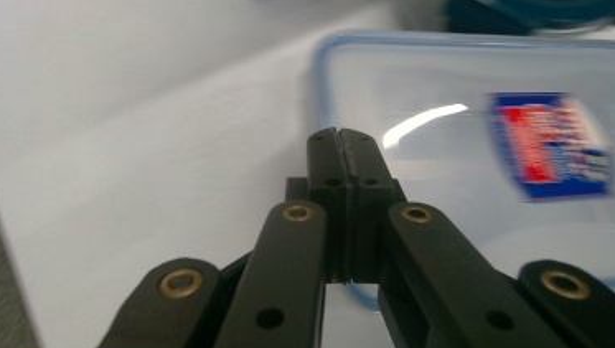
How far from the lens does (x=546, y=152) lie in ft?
0.765

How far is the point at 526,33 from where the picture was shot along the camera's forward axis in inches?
7.36

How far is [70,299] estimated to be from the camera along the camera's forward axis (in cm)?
16.9

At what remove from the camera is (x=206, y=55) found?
0.753 feet

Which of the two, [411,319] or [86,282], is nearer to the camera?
[411,319]

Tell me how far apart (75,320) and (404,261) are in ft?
0.549

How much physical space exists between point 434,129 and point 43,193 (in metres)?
0.222

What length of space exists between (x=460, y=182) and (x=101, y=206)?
203 mm

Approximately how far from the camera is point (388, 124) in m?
0.219

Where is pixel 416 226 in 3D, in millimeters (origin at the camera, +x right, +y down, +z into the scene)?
(23, 11, 74)

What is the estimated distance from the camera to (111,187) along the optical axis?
19.1 cm

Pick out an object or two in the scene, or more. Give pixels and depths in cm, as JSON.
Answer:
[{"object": "box", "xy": [492, 169], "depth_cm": 22.1}]

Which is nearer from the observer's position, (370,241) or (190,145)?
(370,241)

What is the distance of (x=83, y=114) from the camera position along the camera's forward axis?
0.204m

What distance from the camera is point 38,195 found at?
18.5 centimetres

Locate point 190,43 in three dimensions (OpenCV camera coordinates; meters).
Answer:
(-0.076, -0.084, 0.231)

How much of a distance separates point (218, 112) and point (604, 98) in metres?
0.275

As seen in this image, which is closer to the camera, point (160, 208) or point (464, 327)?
point (464, 327)
